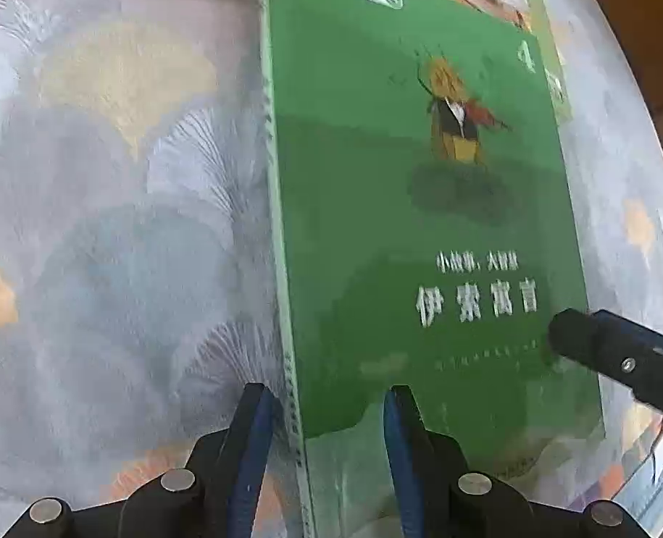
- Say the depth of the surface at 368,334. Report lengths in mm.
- Around 131 mm.
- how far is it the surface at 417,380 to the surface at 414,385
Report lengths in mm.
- Around 2 mm.
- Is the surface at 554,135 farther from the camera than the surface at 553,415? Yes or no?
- Yes.
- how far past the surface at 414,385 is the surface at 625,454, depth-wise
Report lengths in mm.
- Around 80 mm.
